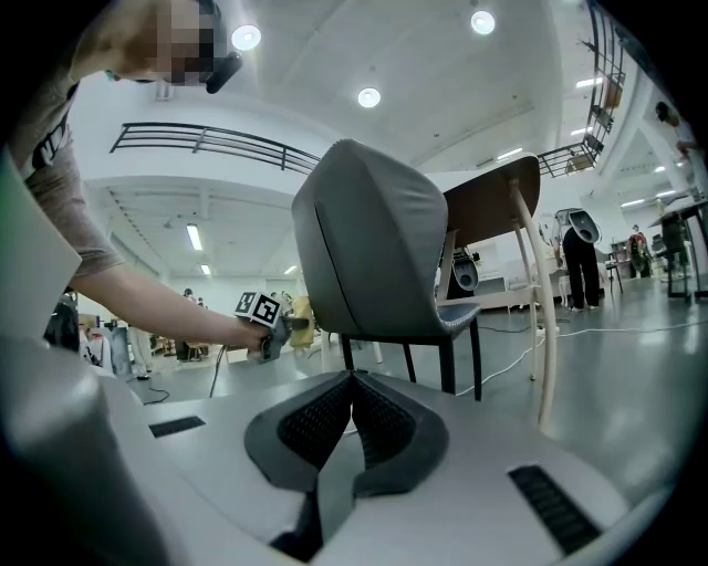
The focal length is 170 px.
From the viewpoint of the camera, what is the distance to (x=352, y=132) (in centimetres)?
382.2

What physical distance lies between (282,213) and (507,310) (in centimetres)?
472.6

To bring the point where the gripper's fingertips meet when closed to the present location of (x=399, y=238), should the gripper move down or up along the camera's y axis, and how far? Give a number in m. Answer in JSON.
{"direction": "up", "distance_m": 0.126}

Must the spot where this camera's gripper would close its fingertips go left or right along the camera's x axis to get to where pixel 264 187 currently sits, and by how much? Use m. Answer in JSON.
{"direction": "left", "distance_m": 1.347}

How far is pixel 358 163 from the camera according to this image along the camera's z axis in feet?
0.830

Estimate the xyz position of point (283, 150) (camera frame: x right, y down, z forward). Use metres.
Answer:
(-1.352, -2.603, 2.540)

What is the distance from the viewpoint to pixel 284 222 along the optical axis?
355.3 cm

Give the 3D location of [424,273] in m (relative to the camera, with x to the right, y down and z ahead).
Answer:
(0.102, -0.019, 0.234)

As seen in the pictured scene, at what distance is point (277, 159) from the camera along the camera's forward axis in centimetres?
250.4

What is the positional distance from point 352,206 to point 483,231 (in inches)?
24.98

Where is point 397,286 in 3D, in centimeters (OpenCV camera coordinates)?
(6.9, 0.0, 26.3)

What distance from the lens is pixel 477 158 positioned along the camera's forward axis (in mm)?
5291

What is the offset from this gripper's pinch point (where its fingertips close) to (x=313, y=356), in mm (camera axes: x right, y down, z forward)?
(-468, 758, 1727)

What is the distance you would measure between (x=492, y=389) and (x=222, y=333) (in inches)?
41.16

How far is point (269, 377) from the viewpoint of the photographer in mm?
1221

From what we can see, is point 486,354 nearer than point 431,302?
No

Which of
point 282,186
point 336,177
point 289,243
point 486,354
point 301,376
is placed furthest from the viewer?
point 289,243

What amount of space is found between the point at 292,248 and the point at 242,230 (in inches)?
63.34

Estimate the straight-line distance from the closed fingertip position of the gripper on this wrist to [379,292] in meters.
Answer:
0.198

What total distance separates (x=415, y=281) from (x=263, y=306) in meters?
0.320

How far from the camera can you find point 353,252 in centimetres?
31.6

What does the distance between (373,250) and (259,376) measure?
5.081 ft

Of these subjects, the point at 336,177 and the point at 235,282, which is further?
the point at 235,282

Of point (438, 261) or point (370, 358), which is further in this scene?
point (370, 358)

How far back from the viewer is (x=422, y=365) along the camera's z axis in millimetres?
1124

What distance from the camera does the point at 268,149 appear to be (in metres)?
2.379

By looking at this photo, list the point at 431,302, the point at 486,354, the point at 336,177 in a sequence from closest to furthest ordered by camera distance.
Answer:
the point at 431,302
the point at 336,177
the point at 486,354
